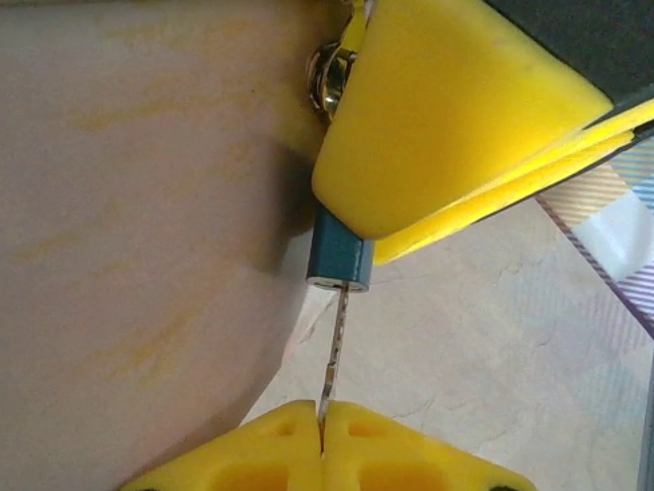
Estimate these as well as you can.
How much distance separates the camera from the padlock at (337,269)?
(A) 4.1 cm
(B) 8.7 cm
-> (B) 8.7 cm
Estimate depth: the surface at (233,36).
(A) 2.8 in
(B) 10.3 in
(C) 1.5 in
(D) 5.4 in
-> (A) 2.8 in
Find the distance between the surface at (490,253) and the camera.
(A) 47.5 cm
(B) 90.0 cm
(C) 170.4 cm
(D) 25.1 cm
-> (A) 47.5 cm
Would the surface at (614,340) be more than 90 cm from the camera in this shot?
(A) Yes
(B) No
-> (B) No
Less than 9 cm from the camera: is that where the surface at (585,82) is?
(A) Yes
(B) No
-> (A) Yes
